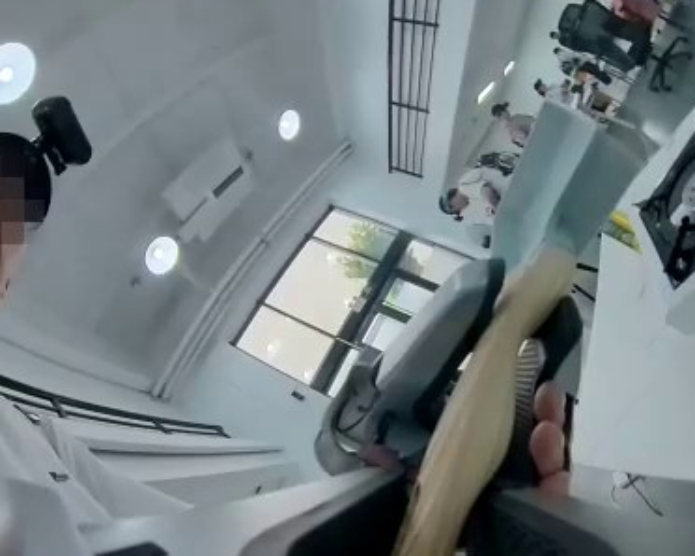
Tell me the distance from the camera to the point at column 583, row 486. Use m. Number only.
0.88
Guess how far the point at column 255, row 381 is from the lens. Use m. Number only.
4.33
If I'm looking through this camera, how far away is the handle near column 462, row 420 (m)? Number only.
0.08
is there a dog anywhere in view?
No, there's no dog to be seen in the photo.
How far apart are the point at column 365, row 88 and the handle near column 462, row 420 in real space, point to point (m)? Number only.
5.95
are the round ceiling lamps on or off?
The round ceiling lamps are on.
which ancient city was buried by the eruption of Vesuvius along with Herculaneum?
Pompeii was buried along with Herculaneum in AD 79.
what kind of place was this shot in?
It's a bright indoor workspace with white walls and several people in the background.
